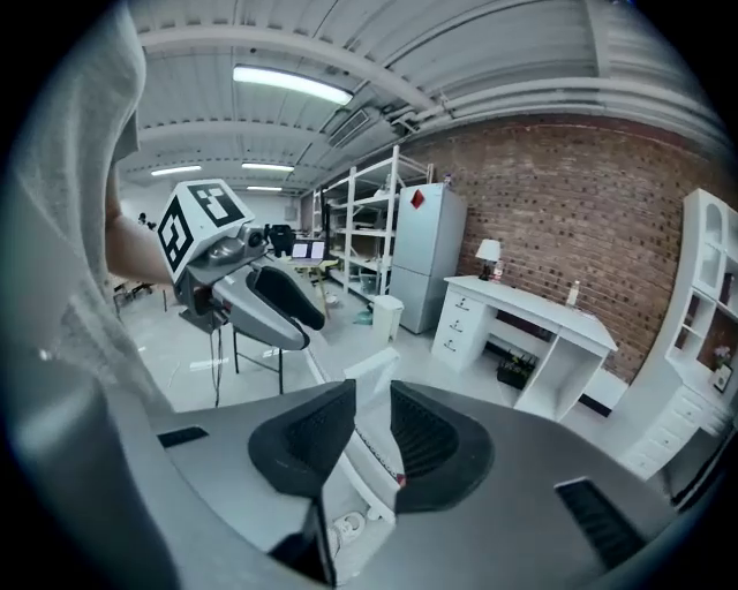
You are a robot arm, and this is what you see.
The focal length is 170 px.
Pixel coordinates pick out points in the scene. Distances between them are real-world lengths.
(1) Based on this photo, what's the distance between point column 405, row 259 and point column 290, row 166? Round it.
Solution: It comes to 4.0 metres.
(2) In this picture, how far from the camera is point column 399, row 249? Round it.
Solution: 1.8 metres or so.
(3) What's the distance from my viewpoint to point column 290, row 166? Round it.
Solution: It's about 3.4 metres away.
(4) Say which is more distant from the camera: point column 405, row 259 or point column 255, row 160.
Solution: Point column 255, row 160.
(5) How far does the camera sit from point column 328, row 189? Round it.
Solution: 3.0 metres, roughly.
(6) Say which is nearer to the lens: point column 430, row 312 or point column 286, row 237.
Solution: Going with point column 430, row 312.
